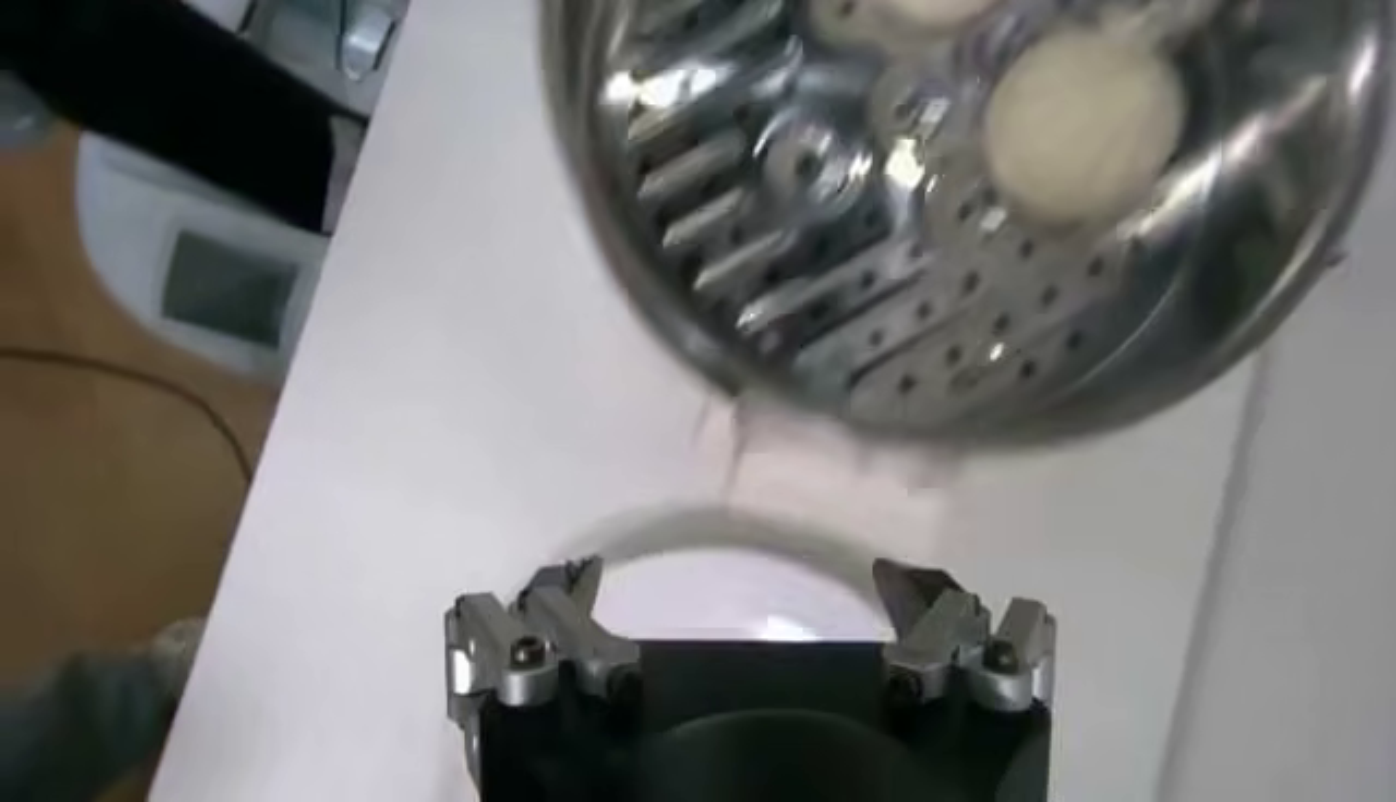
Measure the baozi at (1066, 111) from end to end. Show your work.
Actual span ≈ 7.3 cm
Opposite edges: (1014, 64), (1149, 185)
Apparent span = √((1149 - 1014)² + (185 - 64)²) = 181 px
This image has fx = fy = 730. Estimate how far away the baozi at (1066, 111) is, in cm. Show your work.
Depth = focal length × actual span / apparent span = 730 × 7.3 / 181 = 29.4 cm
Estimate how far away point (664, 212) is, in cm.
30.6
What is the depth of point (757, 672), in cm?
15.8
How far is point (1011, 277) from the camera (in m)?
0.313
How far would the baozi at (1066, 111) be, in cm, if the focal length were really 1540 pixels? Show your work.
Depth = focal length × actual span / apparent span = 1540 × 7.3 / 181 = 62.1 cm
